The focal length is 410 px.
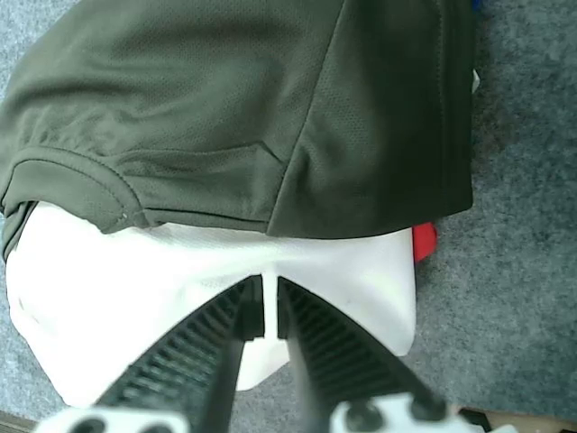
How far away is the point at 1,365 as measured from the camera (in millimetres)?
311

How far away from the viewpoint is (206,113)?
167mm

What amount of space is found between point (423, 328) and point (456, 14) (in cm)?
16.6

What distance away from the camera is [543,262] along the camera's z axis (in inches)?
8.82

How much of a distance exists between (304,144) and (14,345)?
285 millimetres

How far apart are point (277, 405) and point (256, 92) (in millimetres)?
203

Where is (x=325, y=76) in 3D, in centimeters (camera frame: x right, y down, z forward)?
(1.5, -5.5, 15.8)

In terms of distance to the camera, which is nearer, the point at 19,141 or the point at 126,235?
the point at 126,235

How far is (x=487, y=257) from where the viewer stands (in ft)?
0.75

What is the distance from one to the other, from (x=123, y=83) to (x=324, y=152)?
91mm

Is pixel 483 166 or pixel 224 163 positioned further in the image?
pixel 483 166

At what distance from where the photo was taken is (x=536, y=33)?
0.21m

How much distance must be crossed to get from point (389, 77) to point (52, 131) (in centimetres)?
15.2

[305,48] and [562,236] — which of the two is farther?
[562,236]

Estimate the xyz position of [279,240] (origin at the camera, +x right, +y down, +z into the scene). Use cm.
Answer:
(-0.3, 0.9, 16.8)

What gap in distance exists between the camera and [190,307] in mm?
165

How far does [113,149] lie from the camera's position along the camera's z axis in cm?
17.2

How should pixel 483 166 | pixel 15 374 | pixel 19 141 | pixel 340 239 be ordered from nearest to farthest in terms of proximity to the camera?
pixel 340 239
pixel 19 141
pixel 483 166
pixel 15 374

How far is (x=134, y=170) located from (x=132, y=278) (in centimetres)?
4.4

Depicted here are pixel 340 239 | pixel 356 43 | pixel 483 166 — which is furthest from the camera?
pixel 483 166

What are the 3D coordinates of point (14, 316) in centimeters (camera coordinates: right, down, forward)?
(-14.7, 5.3, 22.0)

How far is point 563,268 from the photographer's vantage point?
22.2cm

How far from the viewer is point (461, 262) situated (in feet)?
0.76
